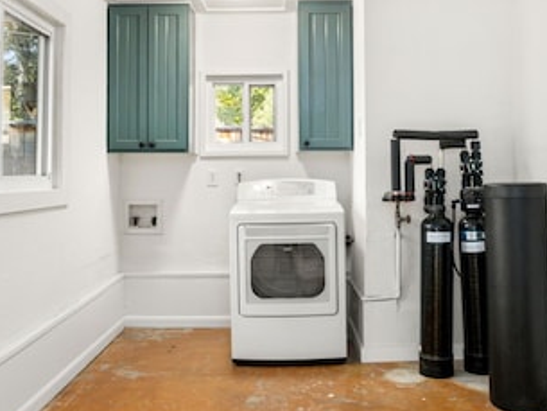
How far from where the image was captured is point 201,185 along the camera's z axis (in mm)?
4225

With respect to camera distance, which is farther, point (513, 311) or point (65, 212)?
point (65, 212)

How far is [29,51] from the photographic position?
116 inches

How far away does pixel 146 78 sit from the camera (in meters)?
3.93

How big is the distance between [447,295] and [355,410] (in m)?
0.87

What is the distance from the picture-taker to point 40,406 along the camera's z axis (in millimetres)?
2783

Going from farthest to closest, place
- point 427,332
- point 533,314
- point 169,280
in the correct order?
1. point 169,280
2. point 427,332
3. point 533,314

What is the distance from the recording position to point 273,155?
416cm

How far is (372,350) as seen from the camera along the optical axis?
3.35 metres

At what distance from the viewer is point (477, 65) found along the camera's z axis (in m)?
3.26

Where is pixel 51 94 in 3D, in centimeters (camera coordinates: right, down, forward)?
(-130, -66, 314)

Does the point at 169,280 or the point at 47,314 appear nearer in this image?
the point at 47,314

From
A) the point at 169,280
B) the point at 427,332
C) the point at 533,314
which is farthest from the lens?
the point at 169,280

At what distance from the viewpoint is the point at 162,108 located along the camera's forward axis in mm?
3928

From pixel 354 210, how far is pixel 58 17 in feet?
7.50

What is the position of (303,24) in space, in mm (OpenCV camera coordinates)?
(225, -1314, 3750)

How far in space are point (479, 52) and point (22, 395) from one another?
10.4 feet

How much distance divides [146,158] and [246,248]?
4.67 feet

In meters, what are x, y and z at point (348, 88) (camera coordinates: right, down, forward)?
(0.55, -0.85, 3.76)

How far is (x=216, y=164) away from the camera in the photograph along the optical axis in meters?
4.22

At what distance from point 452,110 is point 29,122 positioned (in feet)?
8.24

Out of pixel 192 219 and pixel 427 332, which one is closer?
pixel 427 332

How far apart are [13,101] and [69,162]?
1.72 feet
